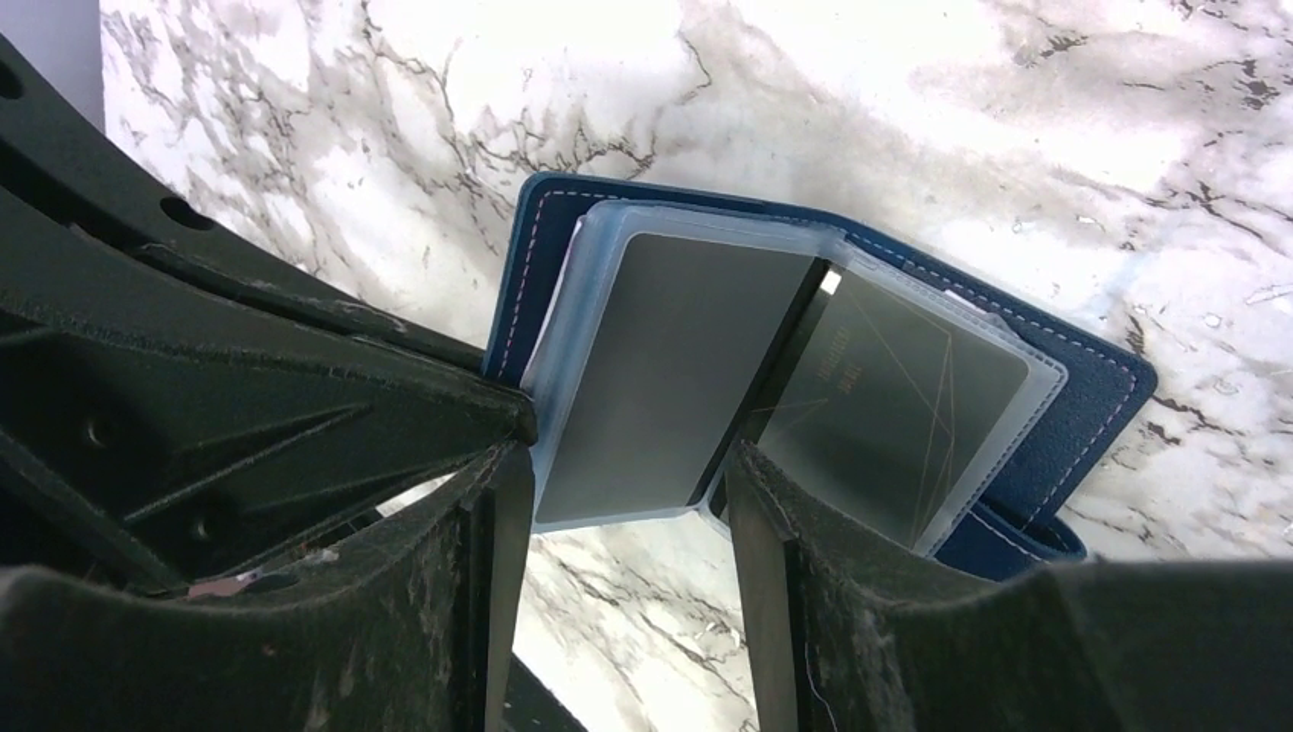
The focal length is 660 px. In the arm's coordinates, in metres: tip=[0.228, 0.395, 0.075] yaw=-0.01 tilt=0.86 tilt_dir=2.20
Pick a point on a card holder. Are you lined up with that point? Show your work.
Card holder: pixel (1011, 534)
Going straight down, the gripper lands at: (697, 420)
Offset right in the image ≈ 0.073 m
Offset up in the image ≈ -0.019 m
Image right, in the arm's axes = (cos(yaw), sin(yaw)) = (cos(-0.01), sin(-0.01)) = (1.000, -0.010)
Image up, in the arm's axes = (-sin(yaw), cos(yaw)) = (0.010, 1.000)
Move = offset right × image right + offset up × image up = 0.073 × (1.000, -0.010) + (-0.019) × (0.010, 1.000) = (0.073, -0.020) m
Goal = tip + move = (0.228, 0.395) + (0.073, -0.020) = (0.301, 0.375) m
Distance to move = √(0.073² + (-0.020)²) = 0.076 m
Lined up (within 0.02 m)? 0.076 ≥ 0.02, so no
